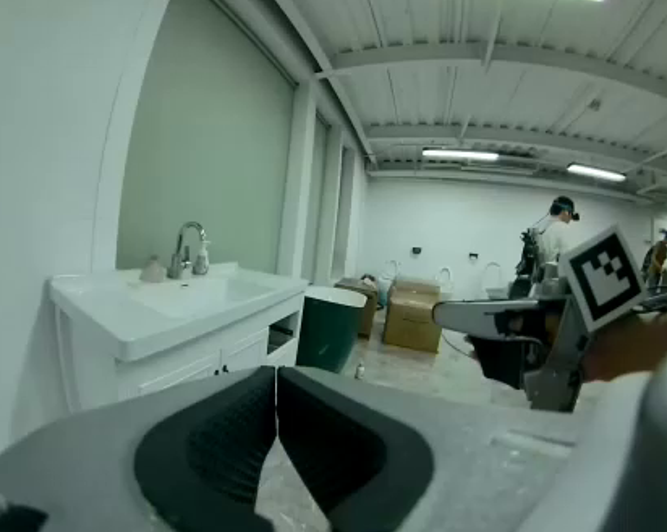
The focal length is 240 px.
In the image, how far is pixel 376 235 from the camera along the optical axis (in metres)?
5.45

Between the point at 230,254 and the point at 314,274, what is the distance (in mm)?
1757

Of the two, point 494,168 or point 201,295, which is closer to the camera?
point 201,295

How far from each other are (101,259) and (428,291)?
302.6 centimetres

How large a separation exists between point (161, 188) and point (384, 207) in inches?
193.12

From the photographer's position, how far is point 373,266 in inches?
217.51

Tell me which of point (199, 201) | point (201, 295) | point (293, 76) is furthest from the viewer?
point (293, 76)

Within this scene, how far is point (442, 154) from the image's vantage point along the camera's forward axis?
3.91 m

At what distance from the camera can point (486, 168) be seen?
4584mm

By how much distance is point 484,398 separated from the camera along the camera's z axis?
1838 mm

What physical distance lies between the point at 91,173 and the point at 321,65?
232.3cm

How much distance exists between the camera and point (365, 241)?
5.51m

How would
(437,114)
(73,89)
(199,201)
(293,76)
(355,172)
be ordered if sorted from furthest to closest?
(355,172) > (437,114) > (293,76) > (199,201) > (73,89)

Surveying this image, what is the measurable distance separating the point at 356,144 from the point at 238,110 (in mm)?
2960

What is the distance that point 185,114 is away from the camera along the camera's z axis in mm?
1000

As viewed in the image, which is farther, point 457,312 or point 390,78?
point 390,78

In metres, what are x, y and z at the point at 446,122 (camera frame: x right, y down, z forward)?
(1.814, -2.146, 3.389)

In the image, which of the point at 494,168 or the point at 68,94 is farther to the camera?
the point at 494,168

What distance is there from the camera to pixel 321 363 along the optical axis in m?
1.79

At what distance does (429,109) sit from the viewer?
3.09m

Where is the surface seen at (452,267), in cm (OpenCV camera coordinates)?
(254.5, 5.2, 519.6)

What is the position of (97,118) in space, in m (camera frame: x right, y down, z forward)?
(-0.773, -0.509, 0.498)

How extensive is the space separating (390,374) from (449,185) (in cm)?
442.1
